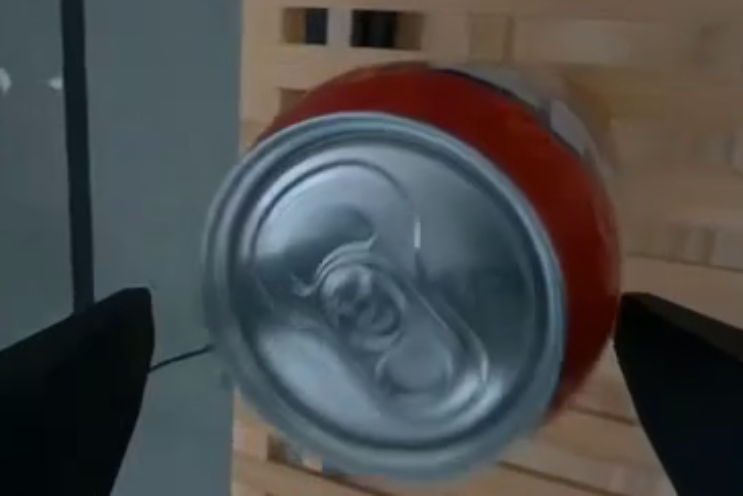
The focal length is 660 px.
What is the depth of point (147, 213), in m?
1.53
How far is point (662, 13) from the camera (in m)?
0.18
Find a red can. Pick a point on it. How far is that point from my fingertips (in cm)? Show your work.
Where the fingertips would meet: pixel (404, 328), depth ≈ 11.0 cm
Red can: pixel (399, 299), depth ≈ 9.0 cm
Ahead = object depth - fingertip depth = 9.0 - 11.0 = -2.0 cm
Right of the fingertips ≈ -0.3 cm
Down from the fingertips ≈ -0.7 cm
Total distance = √(ahead² + right² + down²) = √((-2.0)² + (-0.3)² + (-0.7)²) = 2.1 cm
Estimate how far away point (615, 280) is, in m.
0.10
